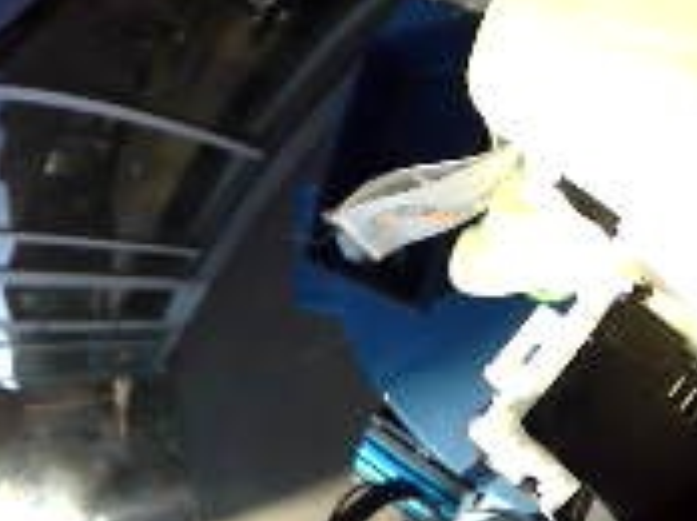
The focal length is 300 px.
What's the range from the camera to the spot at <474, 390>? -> About 0.36 m.
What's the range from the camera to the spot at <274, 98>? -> About 1.83 m.
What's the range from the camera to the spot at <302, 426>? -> About 1.74 m.
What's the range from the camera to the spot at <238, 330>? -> About 2.38 m.
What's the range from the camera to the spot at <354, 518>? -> About 0.26 m.
